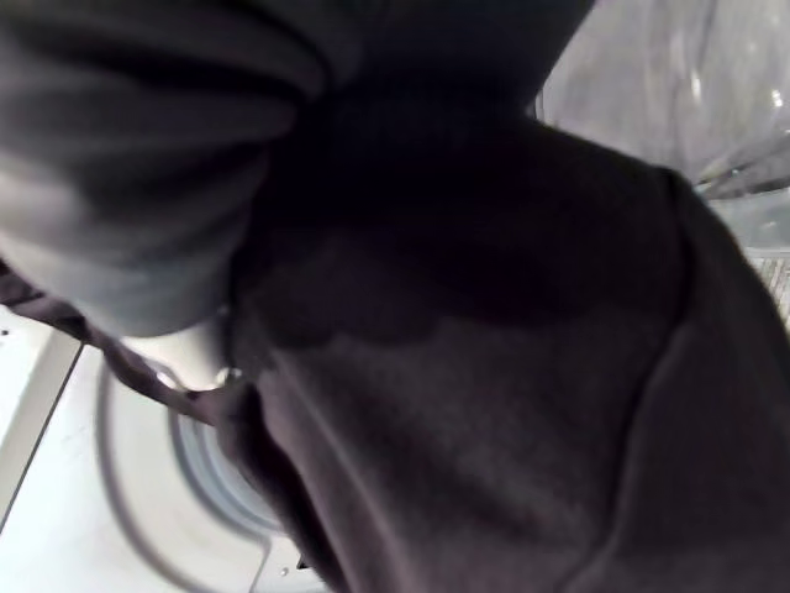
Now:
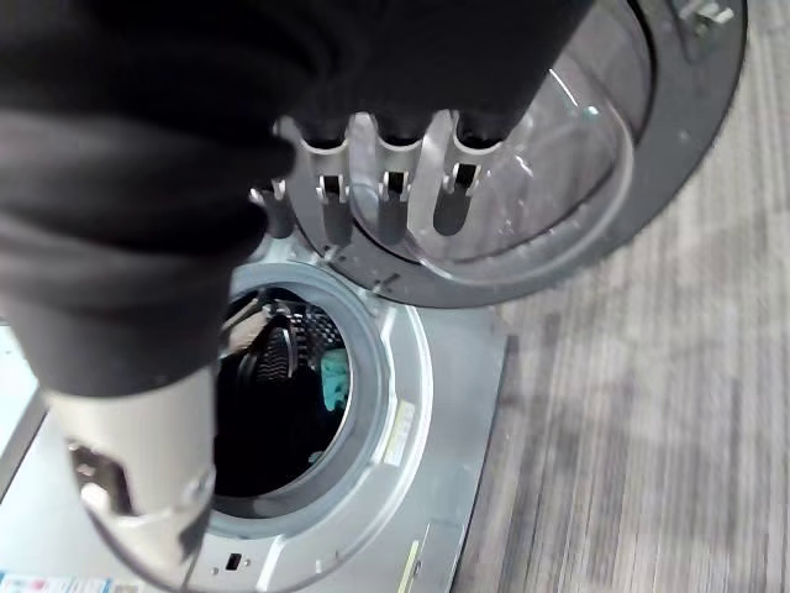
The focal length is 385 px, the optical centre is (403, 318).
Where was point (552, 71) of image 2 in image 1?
moved
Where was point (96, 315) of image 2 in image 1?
out of view
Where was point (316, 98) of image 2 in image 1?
on the gripper
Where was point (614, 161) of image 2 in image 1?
moved
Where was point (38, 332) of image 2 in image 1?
out of view
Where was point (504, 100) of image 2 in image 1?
on the gripper
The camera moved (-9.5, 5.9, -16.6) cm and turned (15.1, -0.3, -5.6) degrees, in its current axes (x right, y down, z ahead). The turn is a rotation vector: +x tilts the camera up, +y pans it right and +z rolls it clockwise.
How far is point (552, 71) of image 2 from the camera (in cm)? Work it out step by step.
Match in image 1: it moved, so can't triangulate
Depth by eye ≈ 5.3 cm
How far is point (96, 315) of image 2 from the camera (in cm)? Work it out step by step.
Match in image 1: out of view, so can't triangulate
Depth by eye ≈ 66.7 cm
